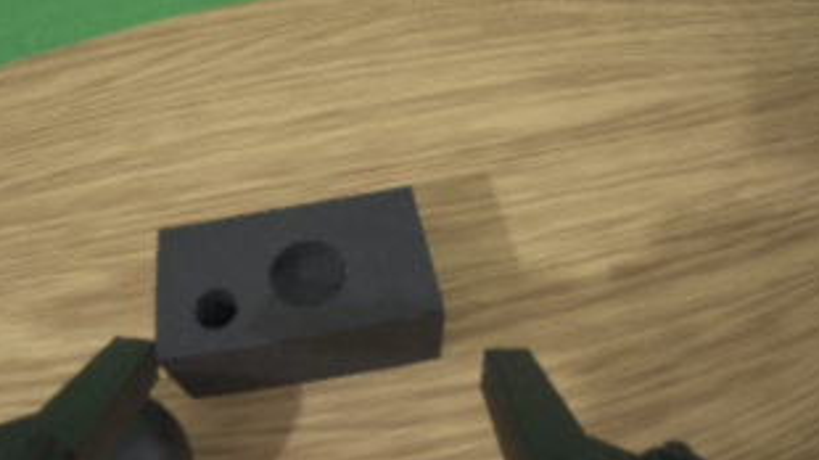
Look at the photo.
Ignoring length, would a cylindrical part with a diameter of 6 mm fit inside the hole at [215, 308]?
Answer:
yes
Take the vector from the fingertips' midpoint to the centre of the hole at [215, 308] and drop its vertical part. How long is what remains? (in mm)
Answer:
41 mm
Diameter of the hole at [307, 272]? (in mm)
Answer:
21 mm
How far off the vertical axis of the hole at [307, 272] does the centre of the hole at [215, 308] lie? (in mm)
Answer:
26 mm
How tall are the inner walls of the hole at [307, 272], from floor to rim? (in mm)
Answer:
8 mm
